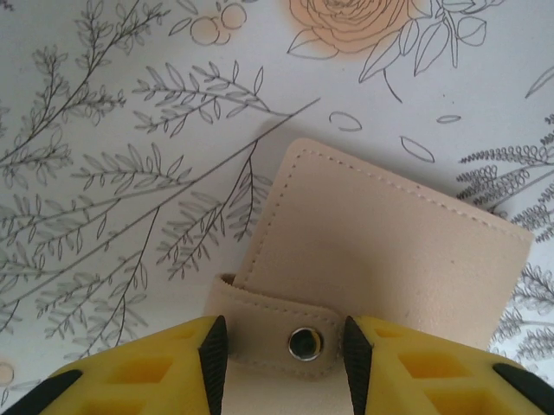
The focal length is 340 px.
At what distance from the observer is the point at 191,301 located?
4.55 inches

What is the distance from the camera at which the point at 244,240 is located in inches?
4.45

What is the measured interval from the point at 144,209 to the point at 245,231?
3.5 cm

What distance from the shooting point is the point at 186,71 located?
0.363 ft

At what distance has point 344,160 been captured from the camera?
0.096m

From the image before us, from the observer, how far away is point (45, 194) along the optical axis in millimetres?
116

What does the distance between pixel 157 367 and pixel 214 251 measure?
0.048 meters

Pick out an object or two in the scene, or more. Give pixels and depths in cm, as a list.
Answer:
- metal snap (305, 343): 9.5 cm
- card holder (381, 250): 9.4 cm

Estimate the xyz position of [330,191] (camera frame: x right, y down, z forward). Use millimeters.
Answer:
(14, -5, 95)

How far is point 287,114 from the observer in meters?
0.109

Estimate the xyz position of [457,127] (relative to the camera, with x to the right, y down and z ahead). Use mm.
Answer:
(56, -26, 106)

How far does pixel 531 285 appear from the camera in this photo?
10.8 centimetres

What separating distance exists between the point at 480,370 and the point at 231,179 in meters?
0.083

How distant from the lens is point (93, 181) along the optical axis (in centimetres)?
11.5

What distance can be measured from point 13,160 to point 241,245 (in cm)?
8.5
